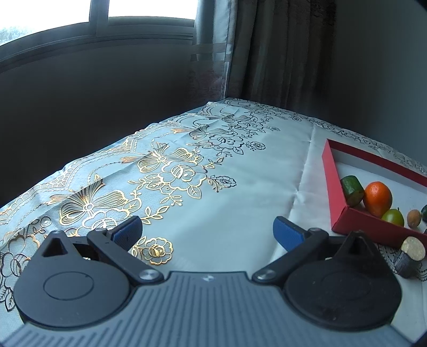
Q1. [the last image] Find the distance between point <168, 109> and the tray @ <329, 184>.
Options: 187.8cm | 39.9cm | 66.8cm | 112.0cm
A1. 66.8cm

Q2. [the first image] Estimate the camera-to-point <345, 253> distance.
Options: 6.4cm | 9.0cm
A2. 6.4cm

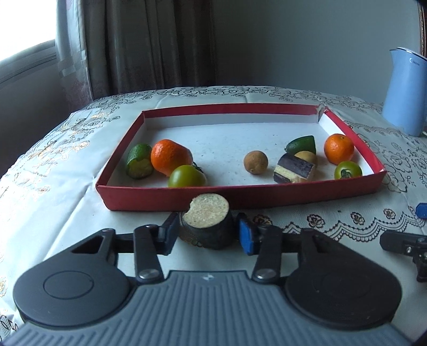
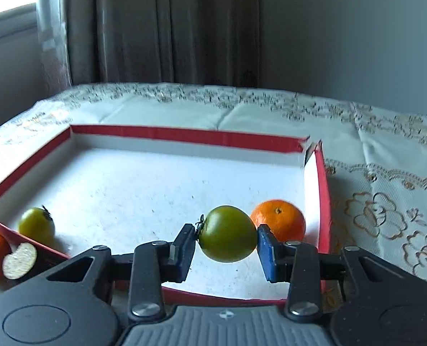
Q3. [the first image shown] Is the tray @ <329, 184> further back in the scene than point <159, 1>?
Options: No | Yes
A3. No

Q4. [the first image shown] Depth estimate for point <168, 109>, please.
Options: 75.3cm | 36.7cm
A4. 75.3cm

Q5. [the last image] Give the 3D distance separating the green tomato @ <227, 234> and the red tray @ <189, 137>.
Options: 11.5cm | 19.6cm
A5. 19.6cm

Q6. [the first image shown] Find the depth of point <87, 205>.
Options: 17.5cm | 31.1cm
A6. 17.5cm

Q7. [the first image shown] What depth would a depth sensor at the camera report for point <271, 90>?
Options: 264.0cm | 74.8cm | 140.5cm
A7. 74.8cm

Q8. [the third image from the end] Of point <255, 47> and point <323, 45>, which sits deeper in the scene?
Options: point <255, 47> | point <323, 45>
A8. point <323, 45>

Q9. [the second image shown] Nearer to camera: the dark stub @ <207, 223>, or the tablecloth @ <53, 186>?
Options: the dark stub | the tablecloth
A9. the dark stub

